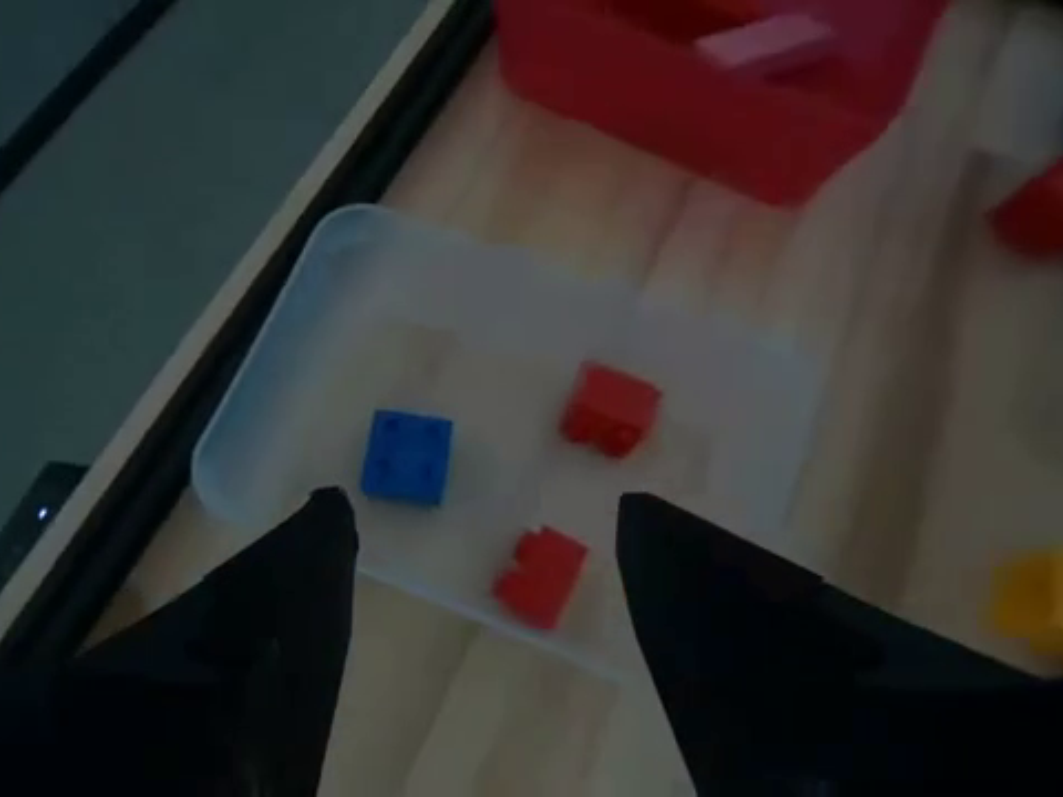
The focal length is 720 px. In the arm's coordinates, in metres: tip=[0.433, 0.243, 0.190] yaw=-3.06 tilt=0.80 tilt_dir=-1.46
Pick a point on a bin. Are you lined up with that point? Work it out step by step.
Bin: pixel (297, 333)
Spot straight below the gripper: (475, 660)
Error right in the image ≈ -0.064 m
Error up in the image ≈ 0.111 m
Image right, in the arm's axes = (cos(yaw), sin(yaw)) = (cos(-3.06), sin(-3.06)) = (-0.997, -0.082)
Image up, in the arm's axes = (-sin(yaw), cos(yaw)) = (0.082, -0.997)
Move = error right · image right + error up · image up = -0.064 · (-0.997, -0.082) + 0.111 · (0.082, -0.997) = (0.073, -0.105) m
New position = tip + move = (0.433, 0.243) + (0.073, -0.105) = (0.506, 0.138) m
Distance to move = √(0.073² + (-0.105)²) = 0.128 m
Lined up (within 0.02 m)? 0.128 ≥ 0.02, so no
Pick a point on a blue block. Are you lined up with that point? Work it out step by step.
Blue block: pixel (408, 452)
Spot straight below the gripper: (475, 660)
Error right in the image ≈ -0.024 m
Error up in the image ≈ 0.073 m
Image right, in the arm's axes = (cos(yaw), sin(yaw)) = (cos(-3.06), sin(-3.06)) = (-0.997, -0.082)
Image up, in the arm's axes = (-sin(yaw), cos(yaw)) = (0.082, -0.997)
Move = error right · image right + error up · image up = -0.024 · (-0.997, -0.082) + 0.073 · (0.082, -0.997) = (0.030, -0.071) m
New position = tip + move = (0.433, 0.243) + (0.030, -0.071) = (0.463, 0.172) m
Distance to move = √(0.030² + (-0.071)²) = 0.077 m
Lined up (within 0.02 m)? 0.077 ≥ 0.02, so no
